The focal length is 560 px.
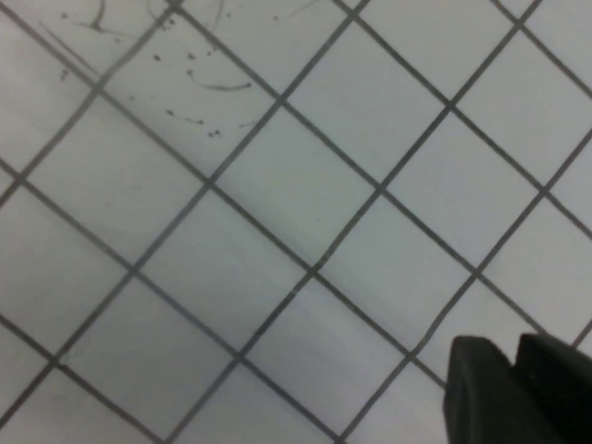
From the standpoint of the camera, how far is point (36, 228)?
19.0cm

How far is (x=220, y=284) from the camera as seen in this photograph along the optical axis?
0.648 feet

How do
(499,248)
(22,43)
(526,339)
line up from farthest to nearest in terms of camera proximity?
(499,248) > (22,43) > (526,339)

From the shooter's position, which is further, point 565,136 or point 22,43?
point 565,136

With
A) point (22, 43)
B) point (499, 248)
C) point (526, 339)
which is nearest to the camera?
point (526, 339)

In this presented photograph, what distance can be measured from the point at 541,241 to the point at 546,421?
13.1 cm

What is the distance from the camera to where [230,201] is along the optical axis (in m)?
0.198

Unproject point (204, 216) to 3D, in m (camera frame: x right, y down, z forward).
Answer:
(-0.032, -0.002, 0.196)

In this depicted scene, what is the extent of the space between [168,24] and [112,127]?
0.040m

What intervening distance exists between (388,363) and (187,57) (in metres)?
0.131

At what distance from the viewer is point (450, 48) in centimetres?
20.7

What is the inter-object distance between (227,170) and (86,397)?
92 mm

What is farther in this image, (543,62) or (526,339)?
(543,62)

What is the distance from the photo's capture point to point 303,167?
7.90 inches

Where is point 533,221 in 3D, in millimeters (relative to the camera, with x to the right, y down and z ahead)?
(90, 0, 211)

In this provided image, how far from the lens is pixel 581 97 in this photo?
0.213 m

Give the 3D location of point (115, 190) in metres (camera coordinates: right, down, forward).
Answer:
(-0.062, -0.011, 0.193)

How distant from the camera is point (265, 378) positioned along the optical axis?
0.655 feet

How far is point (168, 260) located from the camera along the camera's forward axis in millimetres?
195

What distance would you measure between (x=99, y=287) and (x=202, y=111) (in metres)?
0.070

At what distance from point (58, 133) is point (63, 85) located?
1.6cm

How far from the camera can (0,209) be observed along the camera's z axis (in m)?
0.189

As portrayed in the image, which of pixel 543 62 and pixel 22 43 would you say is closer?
pixel 22 43
